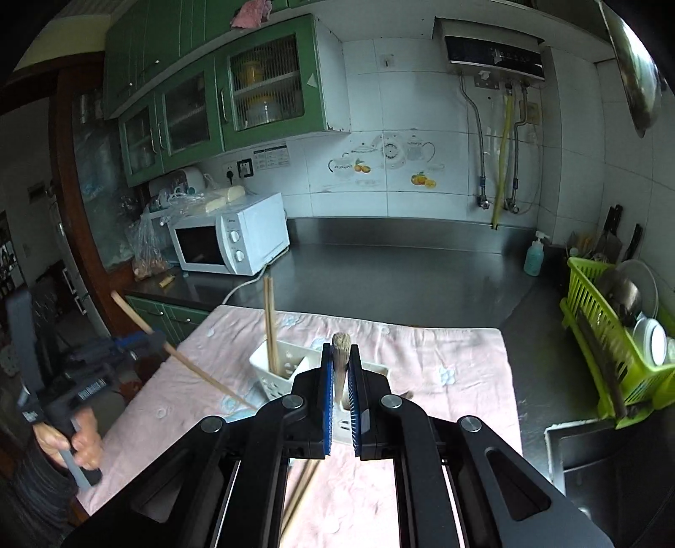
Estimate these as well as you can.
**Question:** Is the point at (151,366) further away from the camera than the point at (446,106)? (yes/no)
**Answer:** yes

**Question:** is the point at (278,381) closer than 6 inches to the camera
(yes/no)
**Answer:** no

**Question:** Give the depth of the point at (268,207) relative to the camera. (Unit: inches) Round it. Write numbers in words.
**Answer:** thirty-seven inches

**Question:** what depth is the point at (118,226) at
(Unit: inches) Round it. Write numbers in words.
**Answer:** forty-two inches

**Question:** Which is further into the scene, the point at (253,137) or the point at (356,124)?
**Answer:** the point at (356,124)

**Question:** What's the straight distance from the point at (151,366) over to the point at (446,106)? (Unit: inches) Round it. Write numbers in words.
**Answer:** seventy-nine inches

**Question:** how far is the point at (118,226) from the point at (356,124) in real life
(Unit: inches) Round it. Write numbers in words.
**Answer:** fifty-four inches

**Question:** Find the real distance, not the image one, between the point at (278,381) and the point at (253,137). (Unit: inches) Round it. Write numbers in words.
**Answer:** twenty-eight inches

